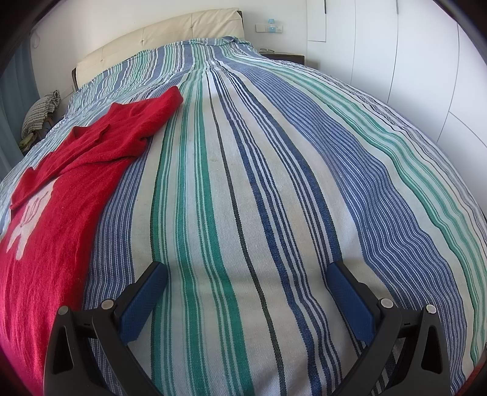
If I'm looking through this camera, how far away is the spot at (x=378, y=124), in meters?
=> 0.161 meters
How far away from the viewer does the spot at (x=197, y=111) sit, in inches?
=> 8.3 inches
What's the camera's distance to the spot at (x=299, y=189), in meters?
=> 0.115 meters
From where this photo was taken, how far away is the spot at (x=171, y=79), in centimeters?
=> 47.5 centimeters
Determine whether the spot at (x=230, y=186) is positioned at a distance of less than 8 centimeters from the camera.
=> no
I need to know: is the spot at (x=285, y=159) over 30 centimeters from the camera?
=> no
